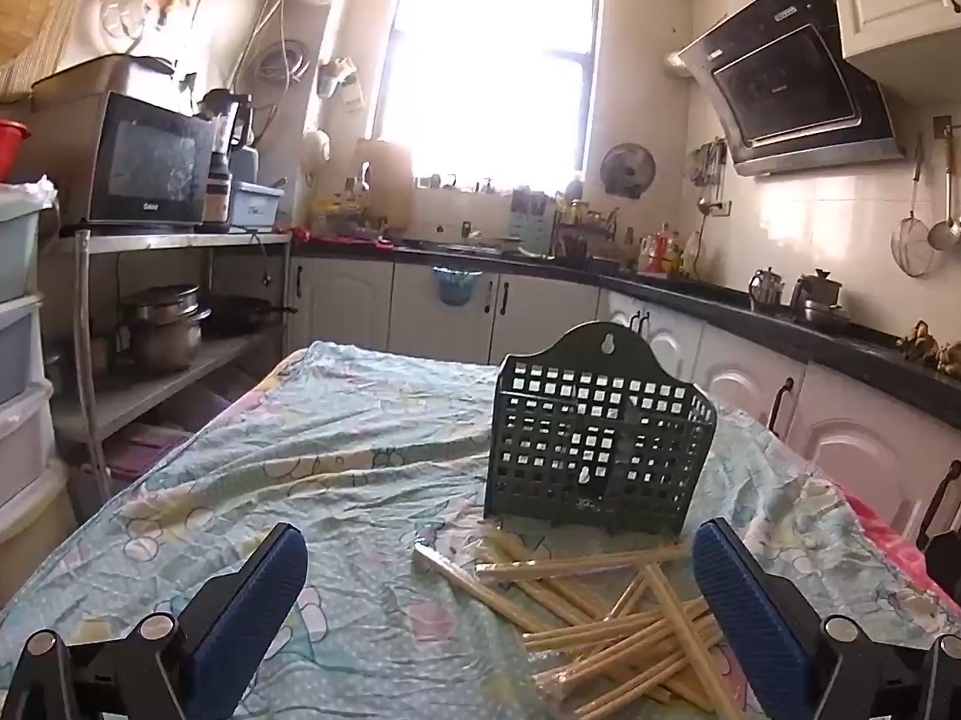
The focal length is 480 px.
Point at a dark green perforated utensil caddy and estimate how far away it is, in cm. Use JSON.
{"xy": [598, 437], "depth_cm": 36.0}
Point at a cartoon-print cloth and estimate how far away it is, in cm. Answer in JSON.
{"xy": [393, 718], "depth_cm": 18.8}
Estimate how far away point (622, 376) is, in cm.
40.9
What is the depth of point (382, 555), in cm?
31.3
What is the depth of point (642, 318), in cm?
142.0
